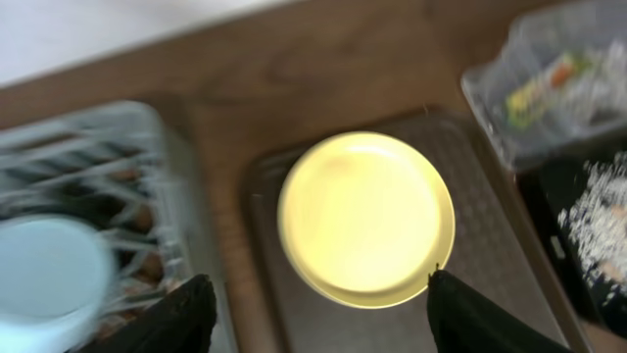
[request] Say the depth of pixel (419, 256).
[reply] 34.1 centimetres
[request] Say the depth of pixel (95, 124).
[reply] 28.4 centimetres
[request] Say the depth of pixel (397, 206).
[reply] 35.5 centimetres
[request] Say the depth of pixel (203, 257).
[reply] 29.7 centimetres
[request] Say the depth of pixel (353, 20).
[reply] 42.7 centimetres
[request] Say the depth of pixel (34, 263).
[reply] 23.8 centimetres
